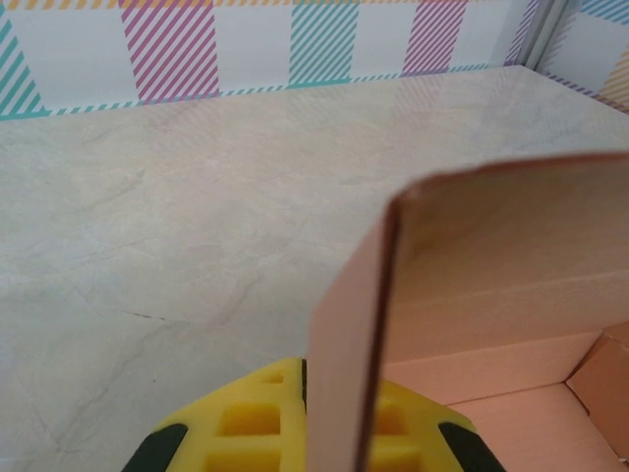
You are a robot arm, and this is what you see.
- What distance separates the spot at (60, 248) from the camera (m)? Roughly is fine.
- around 0.24 metres
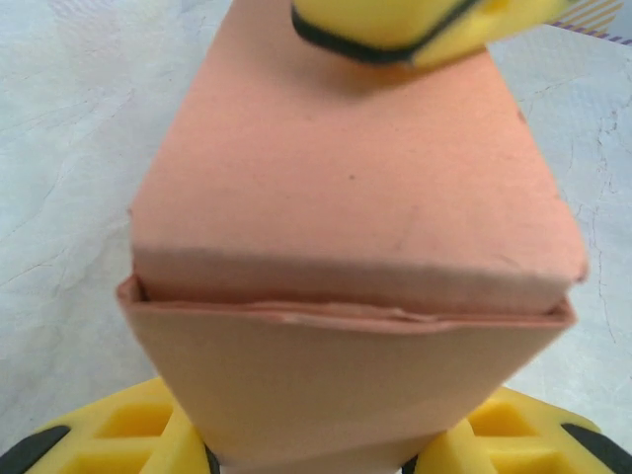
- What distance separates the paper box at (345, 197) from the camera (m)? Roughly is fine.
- around 0.04 metres
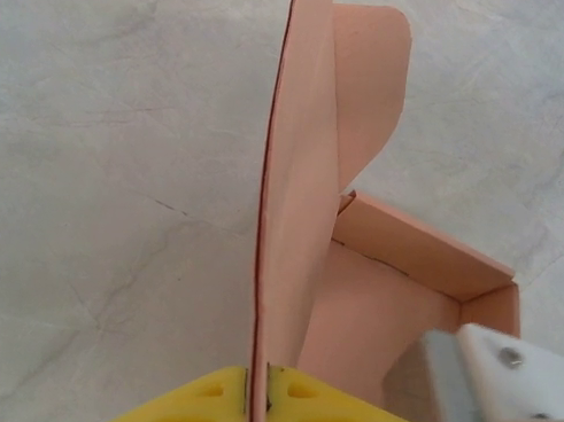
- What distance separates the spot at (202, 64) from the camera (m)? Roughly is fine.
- around 0.28 metres
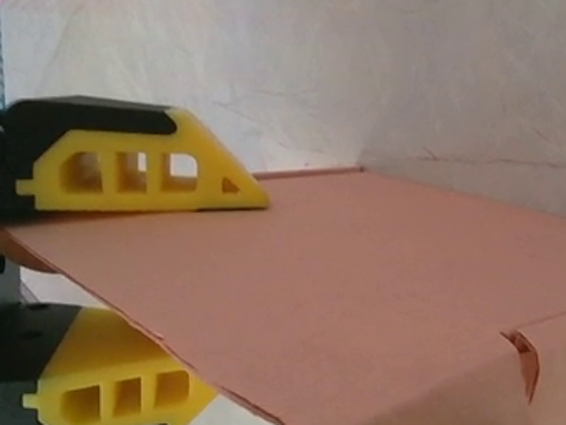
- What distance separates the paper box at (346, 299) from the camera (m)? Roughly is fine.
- around 0.12 metres
